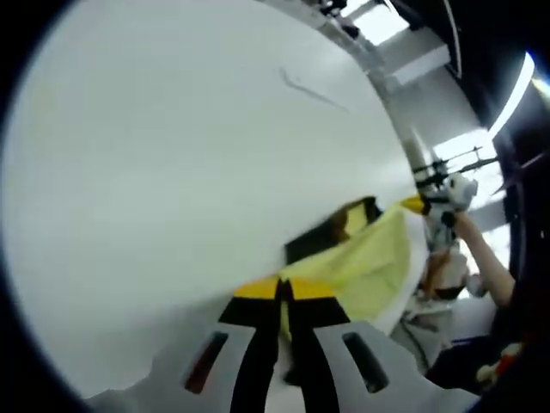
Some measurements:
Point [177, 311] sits eleven centimetres from the camera.
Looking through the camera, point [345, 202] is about twenty-eight centimetres away.
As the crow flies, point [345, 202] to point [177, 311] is twenty-seven centimetres.
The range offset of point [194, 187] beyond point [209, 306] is two centimetres.
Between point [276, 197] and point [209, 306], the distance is thirteen centimetres.
